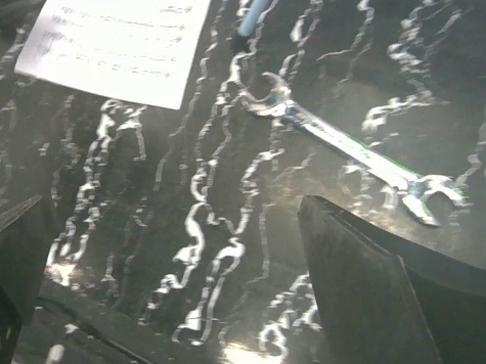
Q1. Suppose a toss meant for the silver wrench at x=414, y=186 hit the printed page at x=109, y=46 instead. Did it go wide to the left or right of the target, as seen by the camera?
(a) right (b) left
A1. (b)

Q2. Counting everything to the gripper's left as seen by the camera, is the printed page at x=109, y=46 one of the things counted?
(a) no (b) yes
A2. (b)

